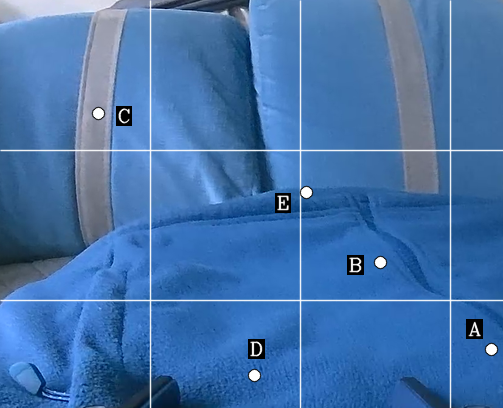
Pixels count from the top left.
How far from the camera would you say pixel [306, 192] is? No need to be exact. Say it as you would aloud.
Thirty-seven centimetres.
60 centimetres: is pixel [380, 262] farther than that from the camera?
No.
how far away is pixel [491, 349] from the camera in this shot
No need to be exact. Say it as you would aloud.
Fifteen centimetres.
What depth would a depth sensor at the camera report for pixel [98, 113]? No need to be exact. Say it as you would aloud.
Fifty centimetres.
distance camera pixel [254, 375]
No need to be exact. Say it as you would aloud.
Sixteen centimetres.
